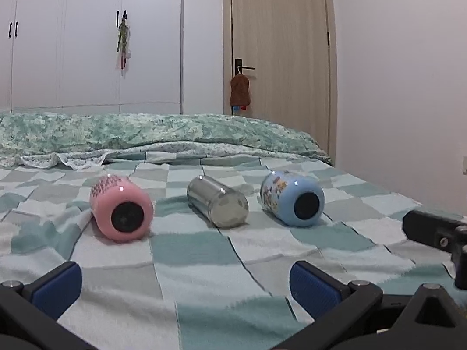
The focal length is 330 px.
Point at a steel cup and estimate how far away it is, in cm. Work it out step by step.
Location: (217, 201)
Edges: (208, 220), (225, 185)
Apparent span = √((225 − 208)² + (220 − 185)²) = 39 px
True span ≈ 6.3 cm
Distance from the camera = focal length × true span / apparent span = 330 × 6.3 / 39 = 53.3 cm
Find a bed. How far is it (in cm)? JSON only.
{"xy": [201, 255], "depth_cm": 39.3}
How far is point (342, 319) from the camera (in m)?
0.073
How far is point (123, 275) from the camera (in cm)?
33.8
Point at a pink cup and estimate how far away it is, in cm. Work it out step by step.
Location: (122, 214)
Edges: (102, 233), (137, 186)
Apparent span = √((137 − 102)² + (233 − 186)²) = 59 px
True span ≈ 8.1 cm
Distance from the camera = focal length × true span / apparent span = 330 × 8.1 / 59 = 45.3 cm
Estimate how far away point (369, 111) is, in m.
2.012
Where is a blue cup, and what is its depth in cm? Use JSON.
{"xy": [293, 199], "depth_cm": 48.6}
